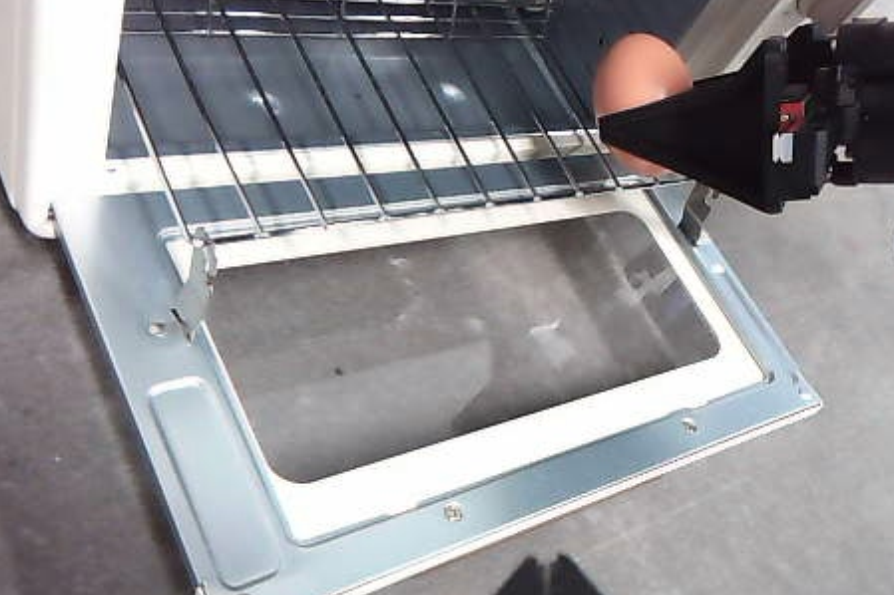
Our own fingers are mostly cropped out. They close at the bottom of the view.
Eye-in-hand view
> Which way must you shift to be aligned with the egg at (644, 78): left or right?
right
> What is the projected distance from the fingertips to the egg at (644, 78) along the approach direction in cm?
30 centimeters
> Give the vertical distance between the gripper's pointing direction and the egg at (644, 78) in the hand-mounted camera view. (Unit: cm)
up 5 centimeters
